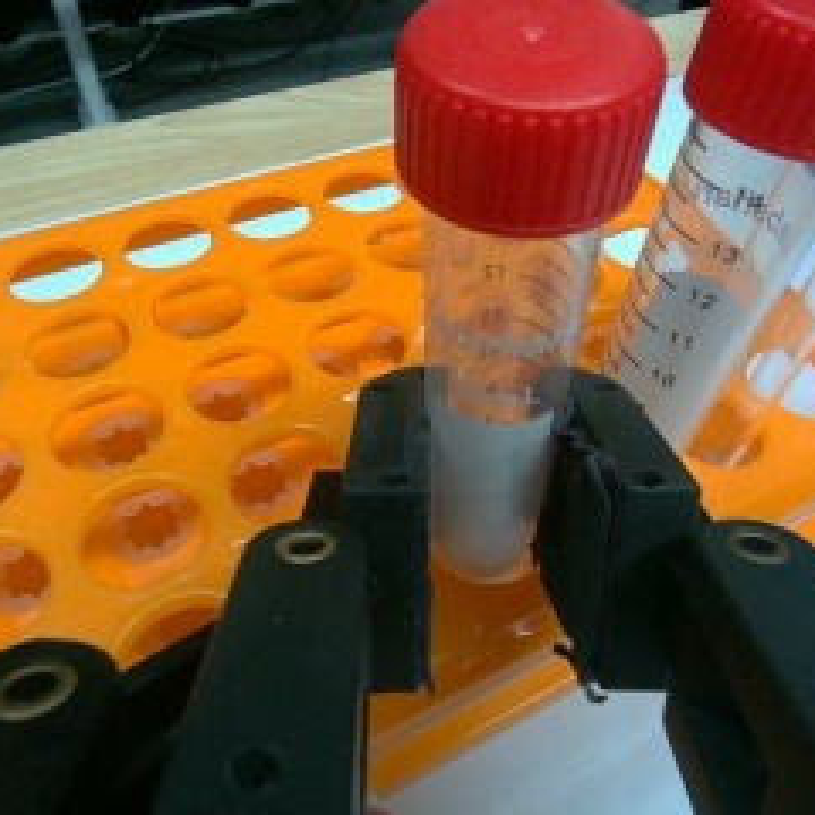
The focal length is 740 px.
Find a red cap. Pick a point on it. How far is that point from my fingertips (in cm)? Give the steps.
Where the fingertips would meet: pixel (485, 451), depth ≈ 11.2 cm
Red cap: pixel (531, 76), depth ≈ 4.6 cm
Ahead = object depth - fingertip depth = 4.6 - 11.2 = -6.6 cm
Right of the fingertips ≈ -0.3 cm
Down from the fingertips ≈ -2.7 cm
Straight-line distance = √(ahead² + right² + down²) = √((-6.6)² + (-0.3)² + (-2.7)²) = 7.1 cm
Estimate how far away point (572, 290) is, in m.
0.06
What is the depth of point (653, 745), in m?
0.14
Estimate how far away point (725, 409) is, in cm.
11.9
